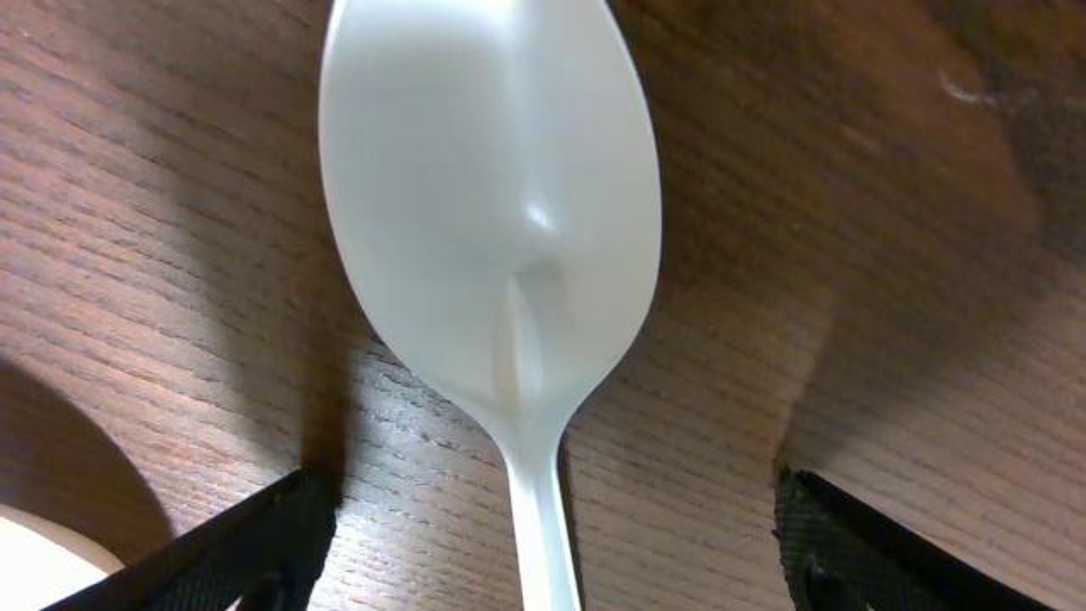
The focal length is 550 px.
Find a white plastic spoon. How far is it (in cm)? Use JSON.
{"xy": [487, 150], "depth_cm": 6.2}
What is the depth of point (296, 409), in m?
0.088
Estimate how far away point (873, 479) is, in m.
0.100
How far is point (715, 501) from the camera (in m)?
0.101
